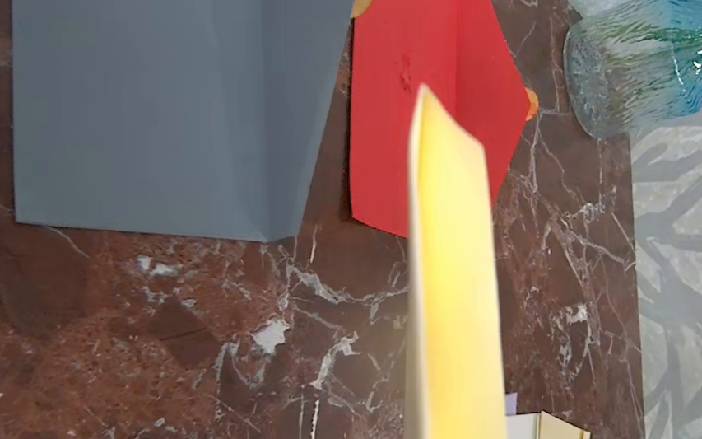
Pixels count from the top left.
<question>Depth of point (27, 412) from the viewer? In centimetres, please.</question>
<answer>That's 21cm.</answer>
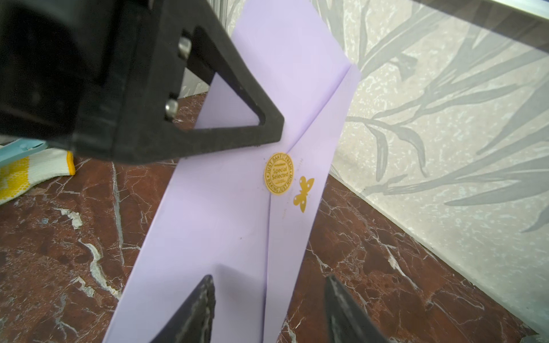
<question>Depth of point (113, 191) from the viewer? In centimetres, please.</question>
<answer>That's 35cm.</answer>
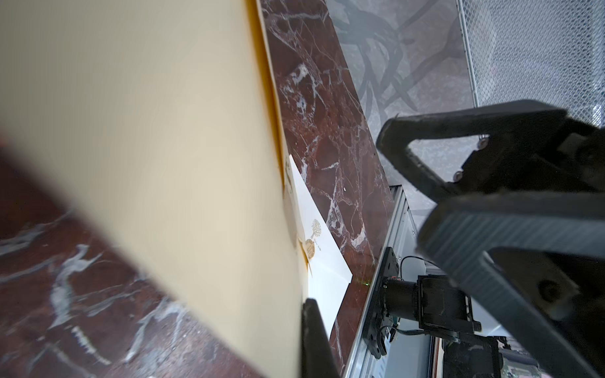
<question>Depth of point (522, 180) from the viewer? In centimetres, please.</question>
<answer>That's 12cm.</answer>
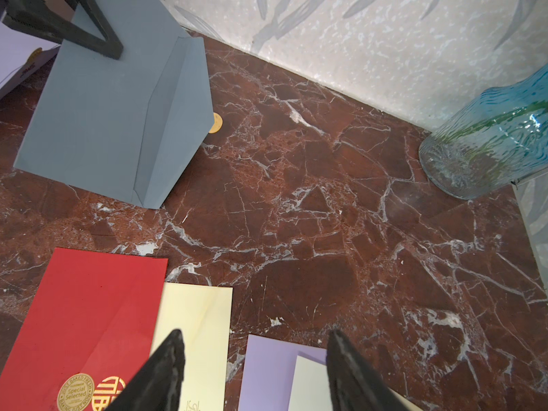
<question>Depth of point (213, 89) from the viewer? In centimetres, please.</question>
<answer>That's 36cm.</answer>
